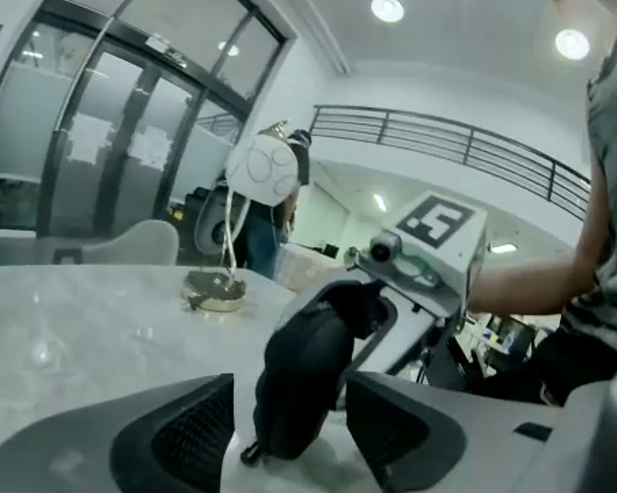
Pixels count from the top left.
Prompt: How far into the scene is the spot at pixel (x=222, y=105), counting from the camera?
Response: 2842 millimetres

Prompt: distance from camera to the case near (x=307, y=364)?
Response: 106 millimetres

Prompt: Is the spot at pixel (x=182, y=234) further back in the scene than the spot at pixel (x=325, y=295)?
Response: yes

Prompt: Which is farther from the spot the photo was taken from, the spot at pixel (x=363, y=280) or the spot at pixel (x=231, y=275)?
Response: the spot at pixel (x=231, y=275)

